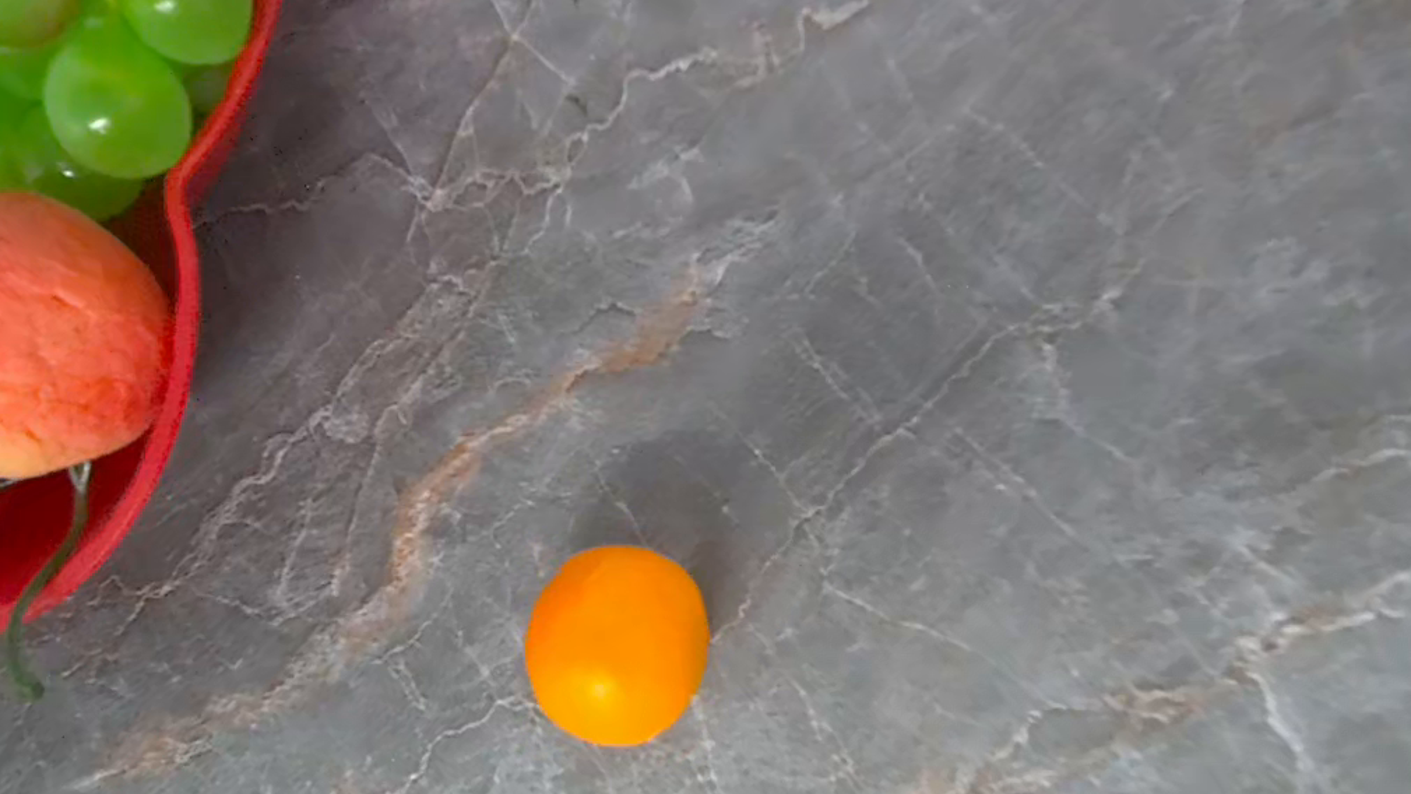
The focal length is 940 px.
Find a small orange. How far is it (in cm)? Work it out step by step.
Pixel: (623, 628)
Edge pixels: (572, 735), (661, 557)
Apparent size = √((661 − 572)² + (735 − 557)²) = 199 px
True size ≈ 3.2 cm
Depth = focal length × true size ÷ apparent size = 940 × 3.2 ÷ 199 = 15.1 cm
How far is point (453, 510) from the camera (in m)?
0.19
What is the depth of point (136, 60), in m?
0.13
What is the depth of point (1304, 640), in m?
0.15
